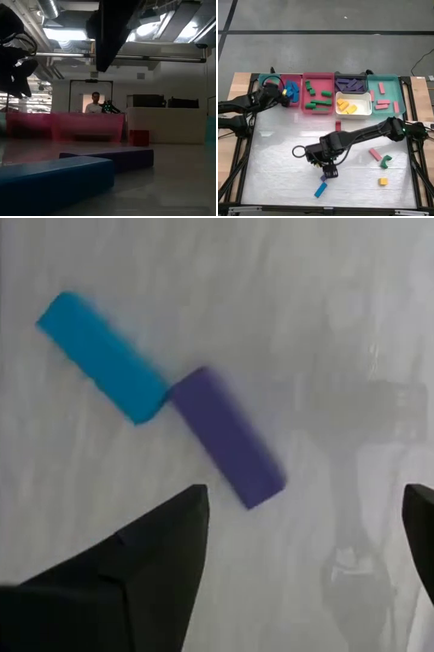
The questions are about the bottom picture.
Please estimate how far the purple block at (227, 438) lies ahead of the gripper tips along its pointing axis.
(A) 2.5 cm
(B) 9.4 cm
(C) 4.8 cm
B

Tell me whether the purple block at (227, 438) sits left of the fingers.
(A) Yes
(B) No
A

